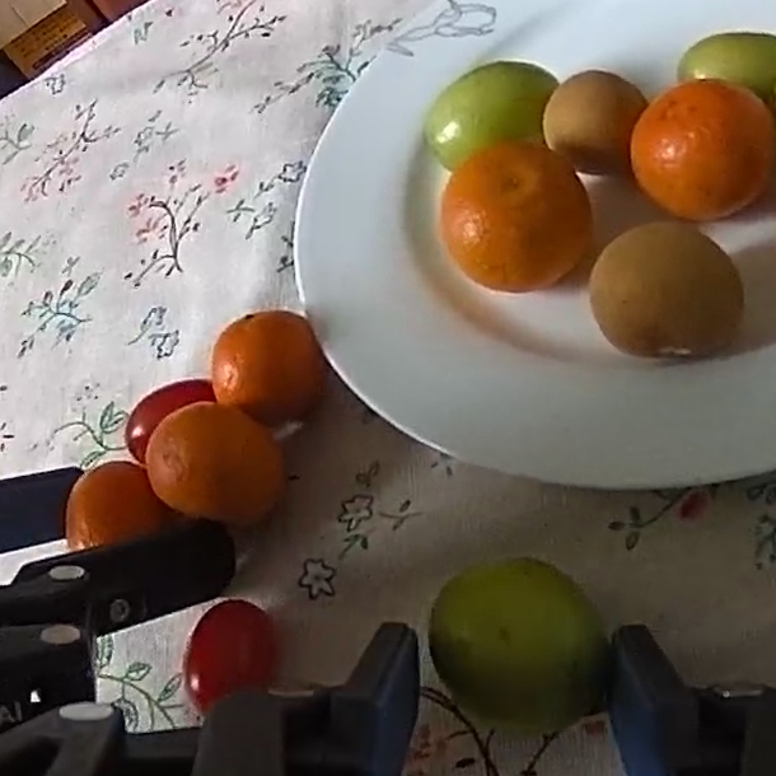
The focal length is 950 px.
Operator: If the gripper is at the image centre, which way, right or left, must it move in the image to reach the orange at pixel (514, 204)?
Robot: right
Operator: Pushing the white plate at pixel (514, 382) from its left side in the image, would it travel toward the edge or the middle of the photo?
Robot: the edge
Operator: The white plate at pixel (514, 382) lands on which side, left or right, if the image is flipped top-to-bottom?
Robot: right
